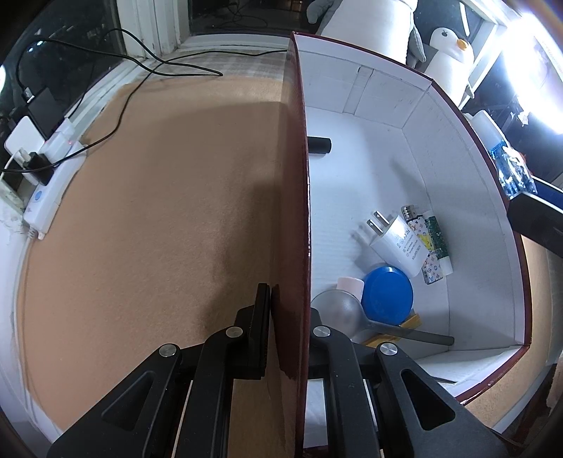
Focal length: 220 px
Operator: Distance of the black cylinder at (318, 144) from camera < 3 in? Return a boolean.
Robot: False
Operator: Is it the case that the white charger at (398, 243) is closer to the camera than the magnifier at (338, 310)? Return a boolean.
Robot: False
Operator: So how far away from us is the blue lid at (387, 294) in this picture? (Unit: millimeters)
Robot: Around 149 mm.
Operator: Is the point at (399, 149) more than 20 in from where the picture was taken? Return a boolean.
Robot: False
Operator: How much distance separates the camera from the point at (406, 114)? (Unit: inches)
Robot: 9.3 in or so.
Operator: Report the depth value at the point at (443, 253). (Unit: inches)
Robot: It's 6.8 in away.
